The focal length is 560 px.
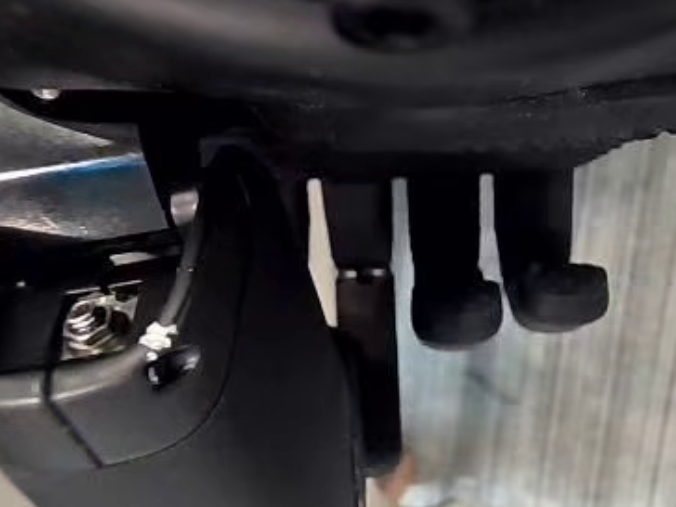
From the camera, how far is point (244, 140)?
0.235 feet

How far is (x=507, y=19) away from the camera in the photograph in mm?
46

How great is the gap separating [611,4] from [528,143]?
0.105ft

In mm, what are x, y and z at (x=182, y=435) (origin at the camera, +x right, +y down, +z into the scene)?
(-16, 18, 56)

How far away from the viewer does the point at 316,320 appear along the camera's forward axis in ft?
0.262

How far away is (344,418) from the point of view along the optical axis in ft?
0.278

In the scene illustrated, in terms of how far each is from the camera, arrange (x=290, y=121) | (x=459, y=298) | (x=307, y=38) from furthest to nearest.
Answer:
(x=459, y=298), (x=290, y=121), (x=307, y=38)

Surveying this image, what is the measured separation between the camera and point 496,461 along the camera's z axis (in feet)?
2.060

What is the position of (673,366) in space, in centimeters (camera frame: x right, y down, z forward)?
(33.0, 11.1, 54.1)

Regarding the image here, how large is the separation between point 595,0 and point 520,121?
23 mm

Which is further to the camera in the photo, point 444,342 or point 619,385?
point 619,385

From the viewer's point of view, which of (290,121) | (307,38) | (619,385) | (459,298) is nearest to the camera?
(307,38)

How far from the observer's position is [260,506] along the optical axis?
69mm

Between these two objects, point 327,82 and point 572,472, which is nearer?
point 327,82

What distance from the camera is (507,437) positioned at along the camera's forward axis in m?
0.619

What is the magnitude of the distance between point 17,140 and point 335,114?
33 millimetres

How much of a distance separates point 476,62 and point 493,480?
0.666 meters

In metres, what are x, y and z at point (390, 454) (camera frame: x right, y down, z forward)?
(0.013, 0.048, 0.134)

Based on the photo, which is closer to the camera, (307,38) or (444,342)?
(307,38)

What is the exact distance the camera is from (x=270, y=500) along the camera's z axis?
7.0cm

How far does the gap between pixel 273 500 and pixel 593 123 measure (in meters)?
0.062

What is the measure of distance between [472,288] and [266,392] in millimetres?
85

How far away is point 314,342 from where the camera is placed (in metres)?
0.077
